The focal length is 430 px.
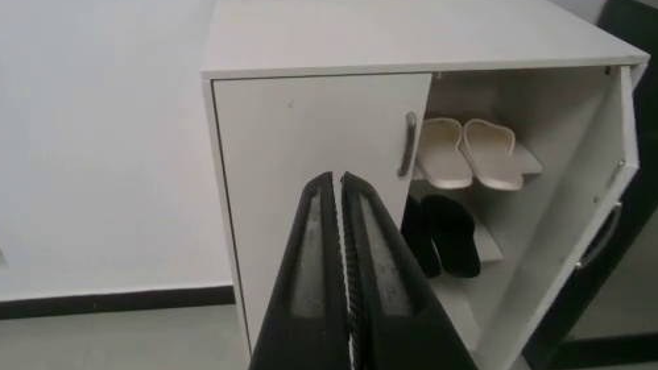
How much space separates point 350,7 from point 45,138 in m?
0.534

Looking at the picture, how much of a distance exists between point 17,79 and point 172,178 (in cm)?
27.6

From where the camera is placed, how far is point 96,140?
707 mm

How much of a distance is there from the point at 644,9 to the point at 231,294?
900 mm

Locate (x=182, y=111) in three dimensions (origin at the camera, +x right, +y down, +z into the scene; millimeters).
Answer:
(-240, -121, 699)

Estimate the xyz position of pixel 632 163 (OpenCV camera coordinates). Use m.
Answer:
(0.330, -0.023, 0.492)

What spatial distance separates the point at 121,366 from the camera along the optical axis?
880 millimetres

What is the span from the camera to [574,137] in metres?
0.566

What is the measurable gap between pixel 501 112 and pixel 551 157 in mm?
157

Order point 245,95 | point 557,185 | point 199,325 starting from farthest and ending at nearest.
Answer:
point 199,325
point 557,185
point 245,95

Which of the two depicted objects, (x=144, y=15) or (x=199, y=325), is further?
(x=199, y=325)

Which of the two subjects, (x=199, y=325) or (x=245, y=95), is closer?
(x=245, y=95)

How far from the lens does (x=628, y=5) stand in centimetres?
65.9

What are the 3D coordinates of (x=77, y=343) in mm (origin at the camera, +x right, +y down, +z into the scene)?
(-558, 350, 909)

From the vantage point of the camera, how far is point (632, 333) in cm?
89.2

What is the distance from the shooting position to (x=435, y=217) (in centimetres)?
79.3

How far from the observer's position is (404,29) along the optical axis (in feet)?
1.651

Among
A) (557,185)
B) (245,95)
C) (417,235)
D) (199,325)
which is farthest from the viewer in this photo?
(199,325)

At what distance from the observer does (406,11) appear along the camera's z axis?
1.854ft

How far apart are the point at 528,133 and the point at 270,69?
0.445 metres

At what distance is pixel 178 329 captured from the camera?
948 millimetres

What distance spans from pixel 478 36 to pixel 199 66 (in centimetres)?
39.7

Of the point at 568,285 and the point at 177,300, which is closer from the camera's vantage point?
the point at 568,285
